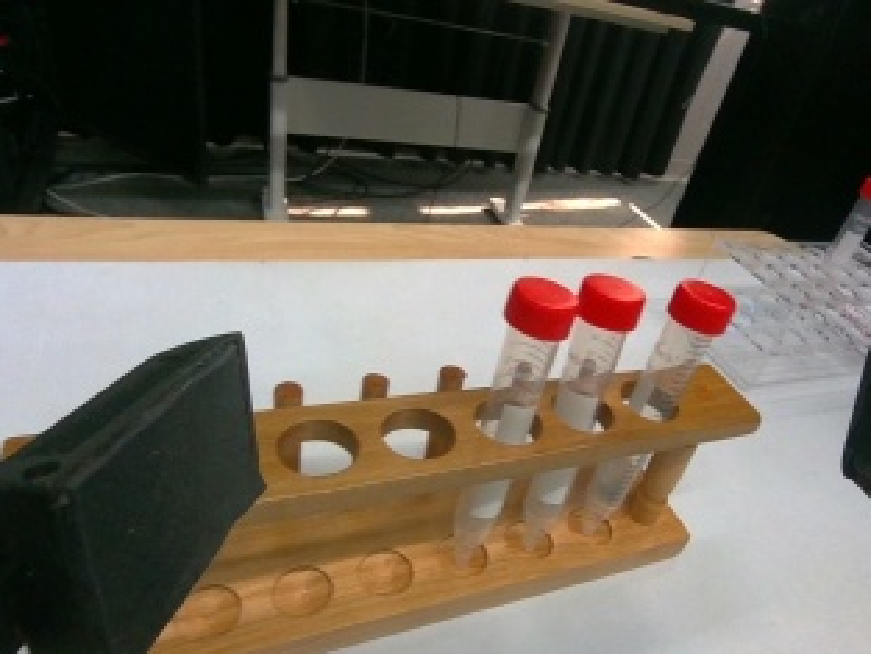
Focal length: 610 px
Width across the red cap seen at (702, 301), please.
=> ~1.9 centimetres
